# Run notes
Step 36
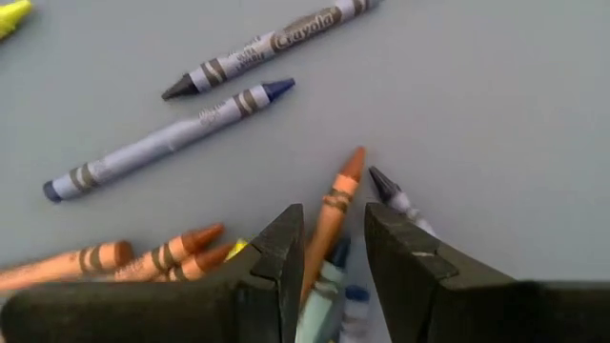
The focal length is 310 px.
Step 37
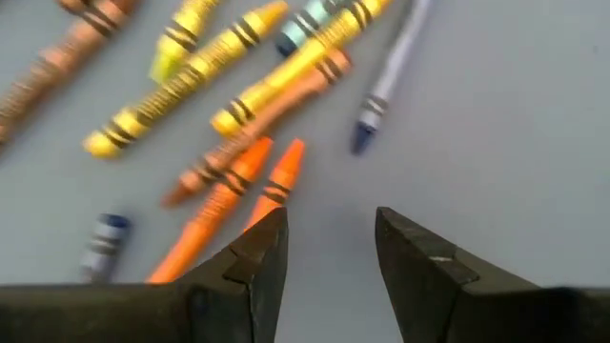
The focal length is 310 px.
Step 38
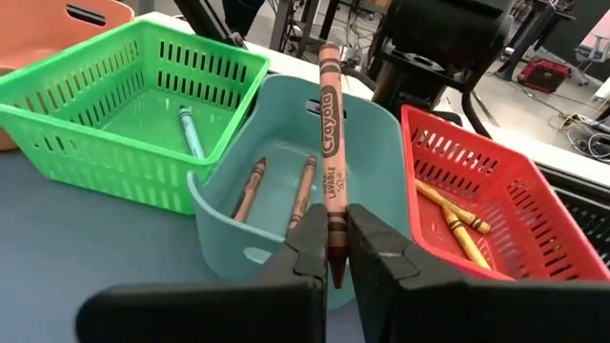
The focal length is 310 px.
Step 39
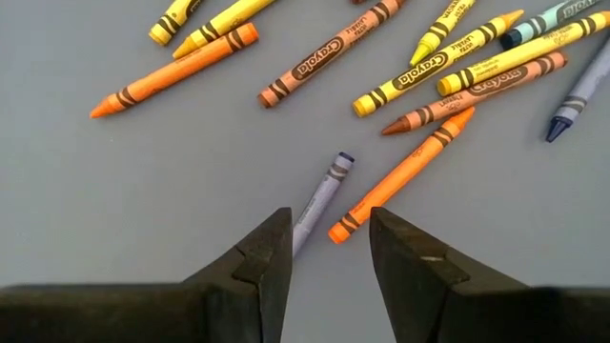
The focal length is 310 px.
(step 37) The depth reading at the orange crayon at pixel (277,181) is 117 mm.
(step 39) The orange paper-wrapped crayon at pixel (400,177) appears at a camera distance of 146 mm.
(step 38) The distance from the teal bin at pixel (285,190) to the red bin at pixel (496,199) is 174 mm.
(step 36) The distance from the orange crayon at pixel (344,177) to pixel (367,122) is 24 mm.
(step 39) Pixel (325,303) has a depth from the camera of 154 mm.
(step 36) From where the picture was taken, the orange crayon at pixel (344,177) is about 110 mm away.
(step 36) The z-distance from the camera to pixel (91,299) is 35 mm.
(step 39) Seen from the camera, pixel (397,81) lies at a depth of 147 mm.
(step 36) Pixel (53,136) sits 111 mm from the camera.
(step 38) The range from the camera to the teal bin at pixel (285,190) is 222 mm.
